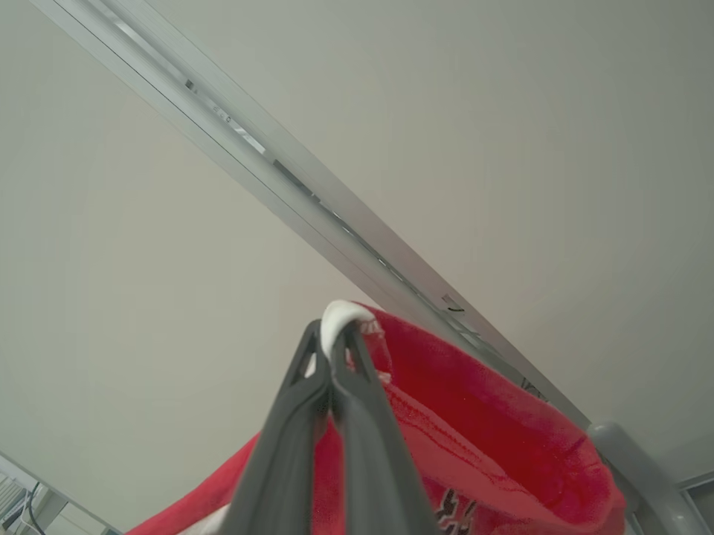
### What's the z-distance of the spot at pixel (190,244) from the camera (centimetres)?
42.1

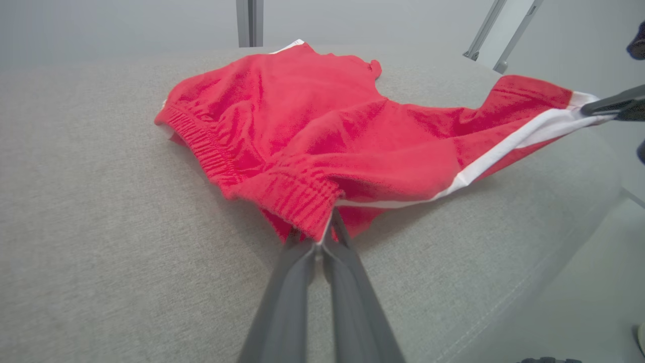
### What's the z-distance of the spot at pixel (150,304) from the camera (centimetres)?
13.3

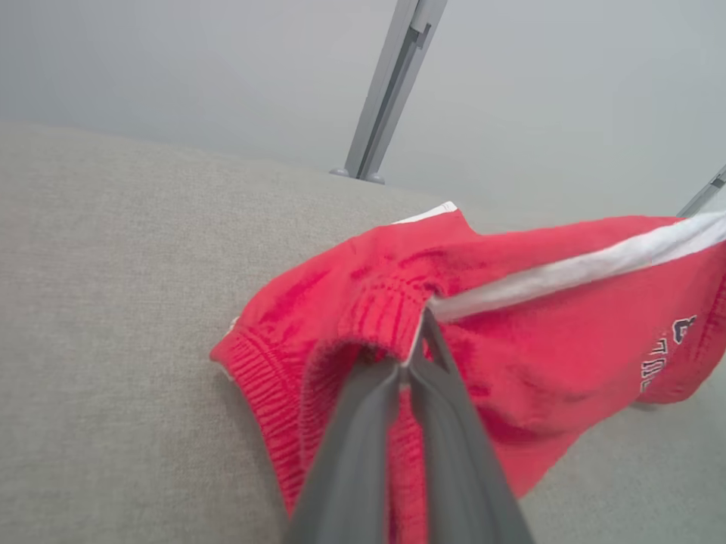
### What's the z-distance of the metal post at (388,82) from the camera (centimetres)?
58.7

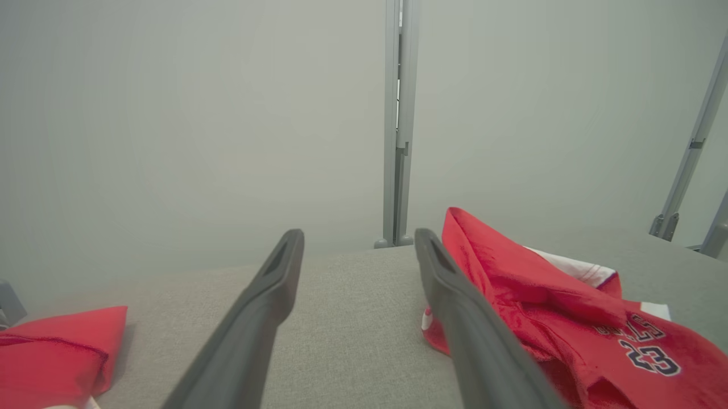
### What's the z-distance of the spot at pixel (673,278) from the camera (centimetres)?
35.5

